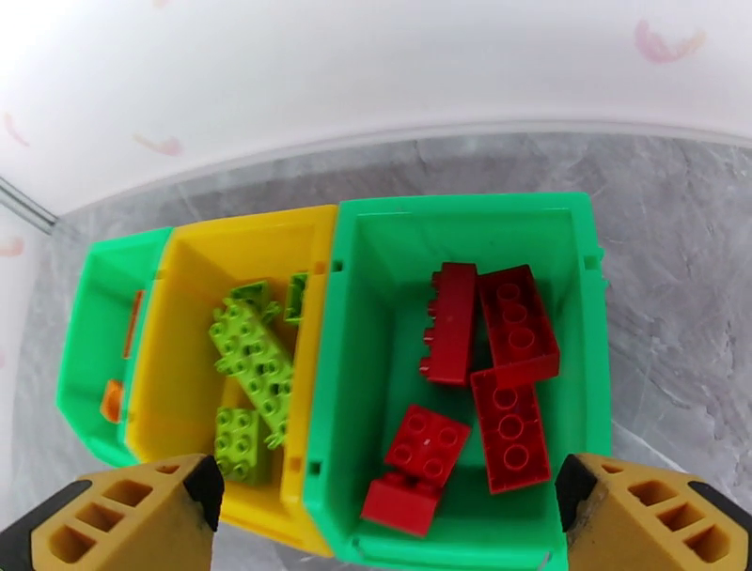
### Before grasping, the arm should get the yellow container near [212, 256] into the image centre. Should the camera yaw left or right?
left

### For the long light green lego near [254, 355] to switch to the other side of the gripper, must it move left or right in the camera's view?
right

